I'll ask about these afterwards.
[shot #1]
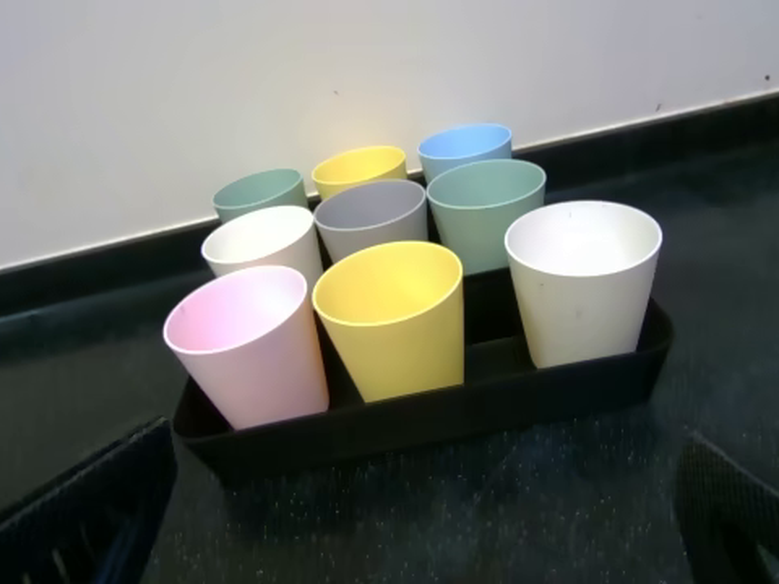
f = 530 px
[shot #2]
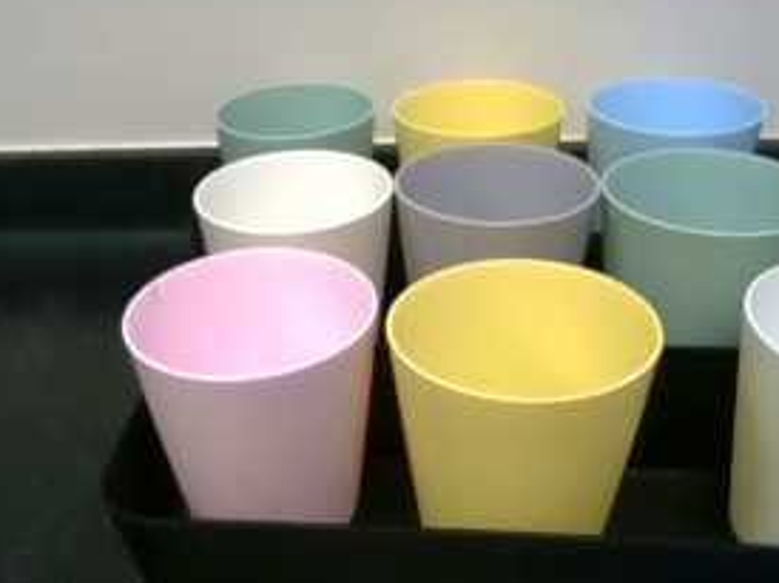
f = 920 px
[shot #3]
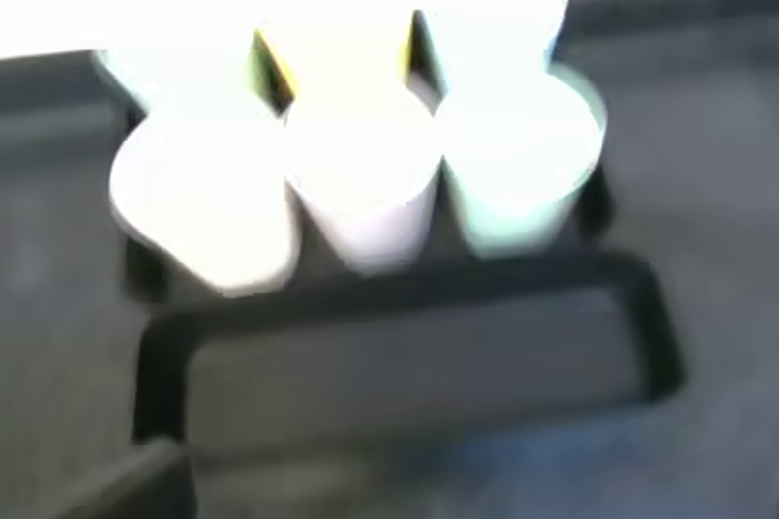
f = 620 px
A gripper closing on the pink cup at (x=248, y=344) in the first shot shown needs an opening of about 68 millimeters.
